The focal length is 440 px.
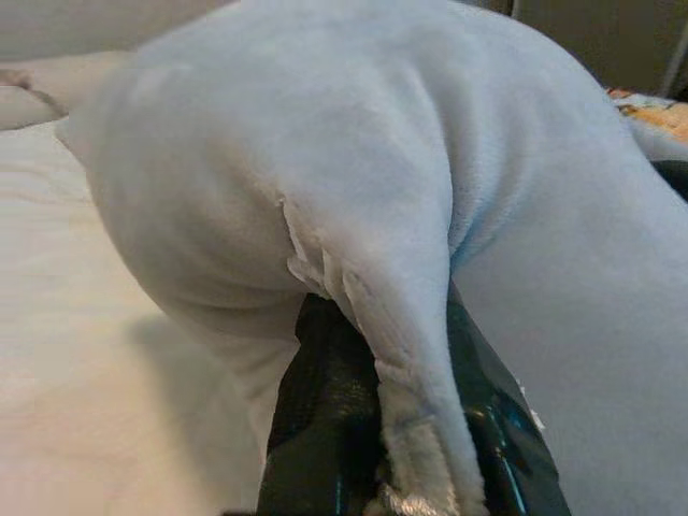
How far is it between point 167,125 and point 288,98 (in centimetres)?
3.1

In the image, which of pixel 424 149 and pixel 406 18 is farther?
pixel 406 18

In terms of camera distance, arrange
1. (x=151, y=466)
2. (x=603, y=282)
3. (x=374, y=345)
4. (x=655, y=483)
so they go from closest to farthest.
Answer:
1. (x=374, y=345)
2. (x=655, y=483)
3. (x=603, y=282)
4. (x=151, y=466)

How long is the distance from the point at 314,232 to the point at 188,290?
2.25 inches

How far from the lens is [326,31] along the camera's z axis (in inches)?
4.46

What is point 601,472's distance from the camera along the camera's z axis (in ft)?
0.258

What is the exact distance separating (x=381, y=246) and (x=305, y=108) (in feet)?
0.120

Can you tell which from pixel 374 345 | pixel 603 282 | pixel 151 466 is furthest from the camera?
pixel 151 466

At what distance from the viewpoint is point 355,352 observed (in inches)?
2.46

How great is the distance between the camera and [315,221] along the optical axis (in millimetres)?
65

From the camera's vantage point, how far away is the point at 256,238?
0.254 feet

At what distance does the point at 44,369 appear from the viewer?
34.9 cm

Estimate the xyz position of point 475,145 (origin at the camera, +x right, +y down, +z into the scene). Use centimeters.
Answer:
(2.8, -2.5, 9.6)

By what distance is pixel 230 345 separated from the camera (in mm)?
128

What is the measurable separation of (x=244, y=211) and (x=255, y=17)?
7.7 cm

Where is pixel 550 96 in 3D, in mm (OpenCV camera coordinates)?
(54, -43, 116)

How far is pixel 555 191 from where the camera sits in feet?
0.357

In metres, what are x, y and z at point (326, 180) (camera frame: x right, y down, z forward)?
(-0.003, -0.012, 0.069)

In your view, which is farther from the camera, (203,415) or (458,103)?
(203,415)

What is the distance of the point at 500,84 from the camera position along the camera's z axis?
109 millimetres

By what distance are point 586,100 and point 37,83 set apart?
105.5cm

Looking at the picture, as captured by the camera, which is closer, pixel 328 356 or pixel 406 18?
pixel 328 356

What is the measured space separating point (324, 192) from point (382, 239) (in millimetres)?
12
